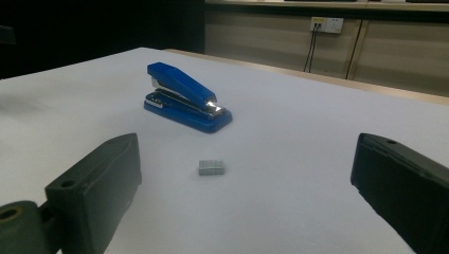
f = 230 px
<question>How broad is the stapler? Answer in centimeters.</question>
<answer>5.9 centimeters</answer>
